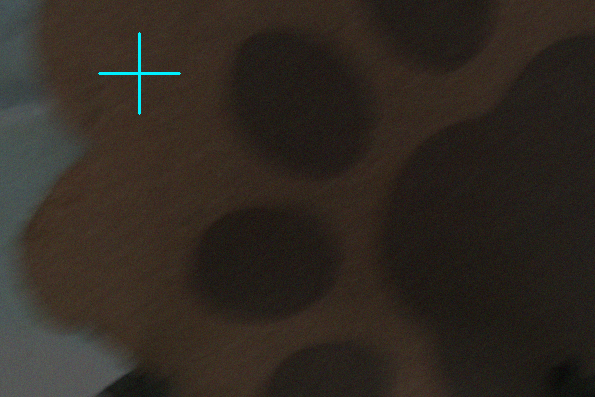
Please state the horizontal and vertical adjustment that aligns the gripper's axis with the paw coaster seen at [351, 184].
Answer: 0.1 cm to the left / 3.7 cm up
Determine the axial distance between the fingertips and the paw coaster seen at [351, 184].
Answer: roughly 0.7 cm
